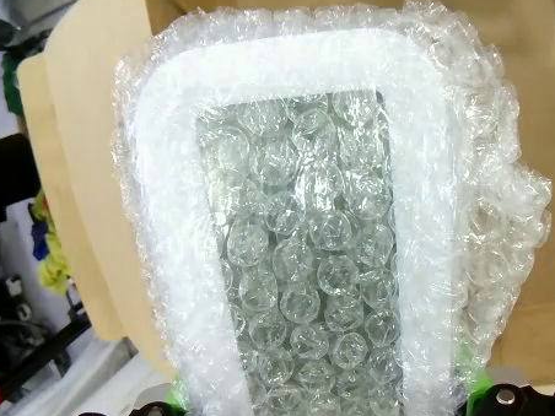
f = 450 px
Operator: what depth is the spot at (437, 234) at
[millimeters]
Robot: Somewhere near 92 mm.
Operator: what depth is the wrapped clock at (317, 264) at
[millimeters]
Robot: Somewhere near 96 mm.
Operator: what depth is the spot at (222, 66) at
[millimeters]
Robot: Somewhere near 88 mm.
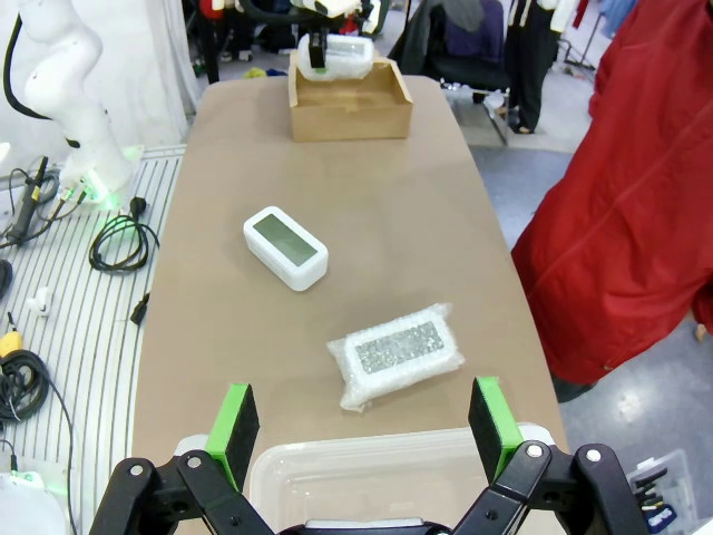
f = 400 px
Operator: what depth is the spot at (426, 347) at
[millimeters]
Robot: Somewhere near 503 mm.
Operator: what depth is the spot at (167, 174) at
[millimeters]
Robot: Somewhere near 910 mm.
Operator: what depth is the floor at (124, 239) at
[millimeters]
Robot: Somewhere near 800 mm.
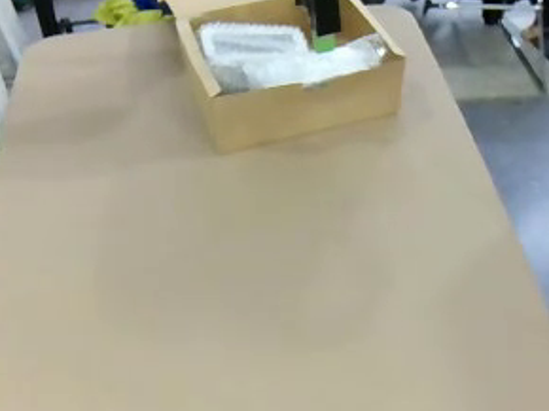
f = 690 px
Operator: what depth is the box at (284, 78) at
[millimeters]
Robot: Somewhere near 797 mm.
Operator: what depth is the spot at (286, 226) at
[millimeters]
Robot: Somewhere near 740 mm.
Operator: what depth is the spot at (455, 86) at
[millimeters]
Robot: Somewhere near 2373 mm.
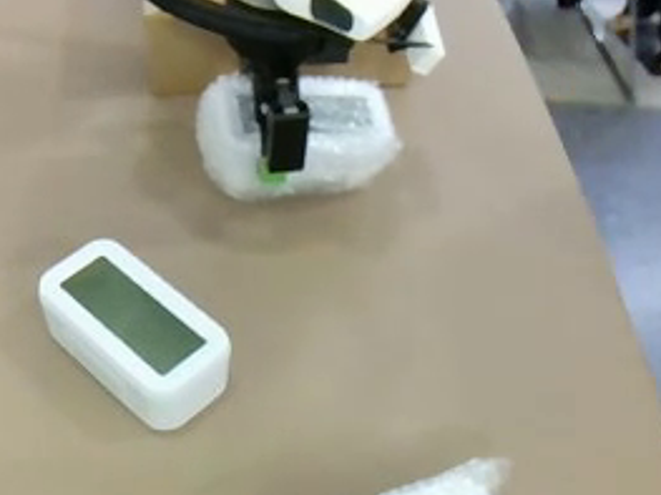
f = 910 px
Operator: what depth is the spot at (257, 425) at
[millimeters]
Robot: Somewhere near 596 mm.
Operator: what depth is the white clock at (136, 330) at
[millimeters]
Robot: Somewhere near 585 mm.
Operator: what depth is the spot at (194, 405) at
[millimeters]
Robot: Somewhere near 589 mm.
